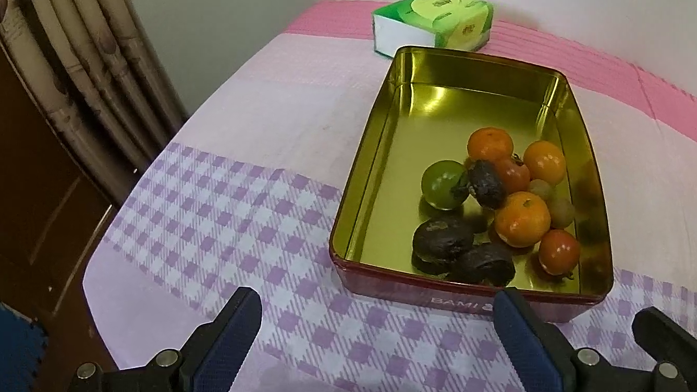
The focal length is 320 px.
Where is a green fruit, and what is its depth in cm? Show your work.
Pixel: (444, 183)
Endpoints: (440, 161), (448, 209)
Size in pixels = √((448 - 440)² + (209 - 161)²) = 49 px
Physical size ≈ 3.5 cm
Distance from the camera = focal length × physical size / size in pixels = 320 × 3.5 / 49 = 22.9 cm
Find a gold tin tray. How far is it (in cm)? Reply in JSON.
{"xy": [435, 96], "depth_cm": 32.1}
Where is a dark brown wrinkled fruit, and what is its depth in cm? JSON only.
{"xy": [441, 240], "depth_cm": 19.5}
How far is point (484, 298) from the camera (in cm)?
16.9
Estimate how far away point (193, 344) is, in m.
0.072
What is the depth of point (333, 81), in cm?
35.2
